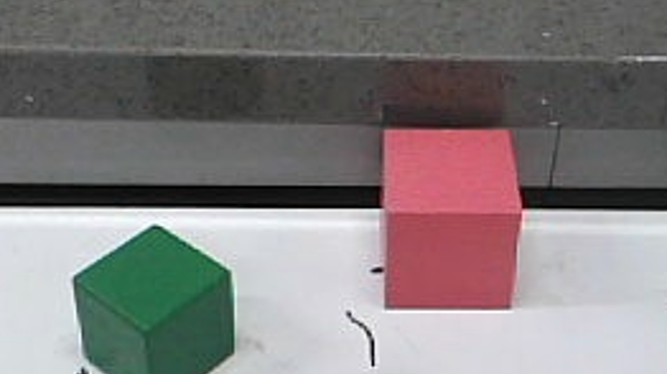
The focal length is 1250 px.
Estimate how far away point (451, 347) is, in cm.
55.8
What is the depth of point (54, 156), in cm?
61.7
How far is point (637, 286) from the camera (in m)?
0.590
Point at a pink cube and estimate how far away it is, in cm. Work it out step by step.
Position in the image: (451, 202)
Opposite edges: (451, 131), (451, 306)
Apparent span = 306 - 131 = 175 px
Physical span: about 8.1 cm
Distance from the camera = focal length * physical span / apparent span = 1250 * 8.1 / 175 = 57.9 cm
